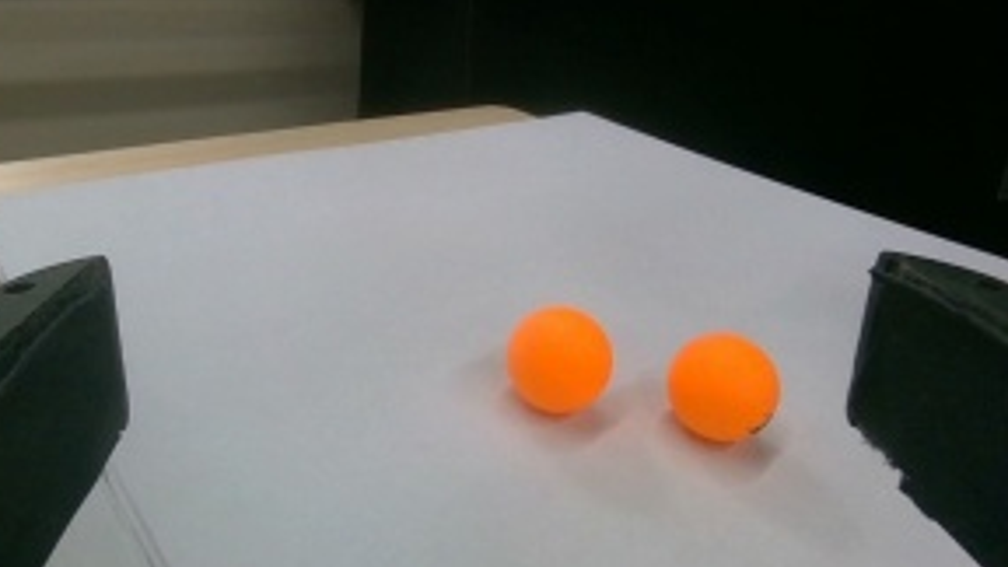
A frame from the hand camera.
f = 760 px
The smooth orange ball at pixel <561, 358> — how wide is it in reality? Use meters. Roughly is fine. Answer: 0.04
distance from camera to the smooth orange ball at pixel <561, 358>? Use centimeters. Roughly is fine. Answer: 27
